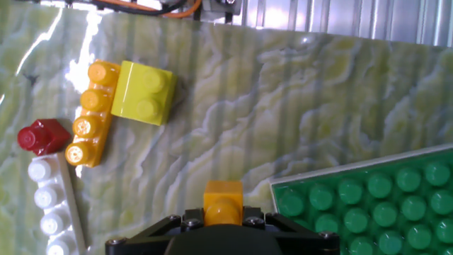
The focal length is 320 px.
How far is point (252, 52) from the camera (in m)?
0.40
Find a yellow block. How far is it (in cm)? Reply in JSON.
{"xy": [146, 83], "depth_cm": 34.8}
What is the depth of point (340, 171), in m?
0.38
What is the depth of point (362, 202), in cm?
35.1
